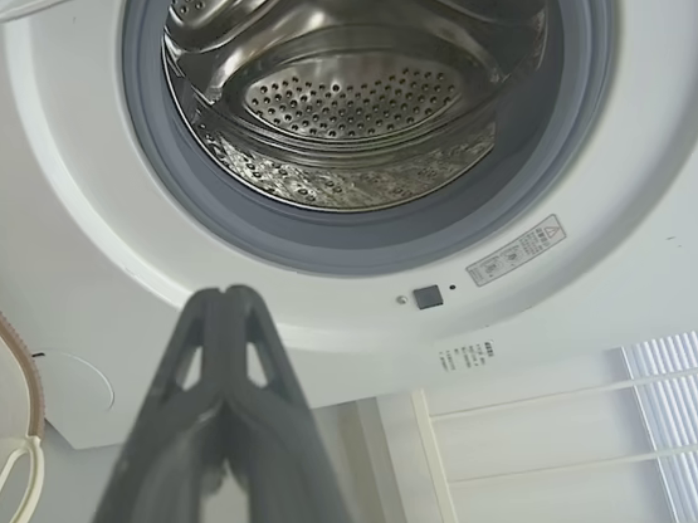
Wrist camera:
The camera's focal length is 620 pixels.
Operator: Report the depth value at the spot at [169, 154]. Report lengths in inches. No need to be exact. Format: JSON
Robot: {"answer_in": 19}
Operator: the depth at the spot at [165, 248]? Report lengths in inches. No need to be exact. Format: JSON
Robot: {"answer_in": 21}
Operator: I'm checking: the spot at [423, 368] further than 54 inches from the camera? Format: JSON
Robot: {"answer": false}
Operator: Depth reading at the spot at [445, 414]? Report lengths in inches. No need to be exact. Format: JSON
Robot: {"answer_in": 81}
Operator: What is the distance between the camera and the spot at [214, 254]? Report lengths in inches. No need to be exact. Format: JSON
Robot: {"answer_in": 21}
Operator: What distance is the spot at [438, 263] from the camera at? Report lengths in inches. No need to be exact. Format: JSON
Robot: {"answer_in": 22}
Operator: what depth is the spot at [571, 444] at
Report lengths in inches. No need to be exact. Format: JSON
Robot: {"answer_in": 75}
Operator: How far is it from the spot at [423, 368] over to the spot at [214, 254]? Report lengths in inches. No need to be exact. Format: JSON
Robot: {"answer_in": 9}
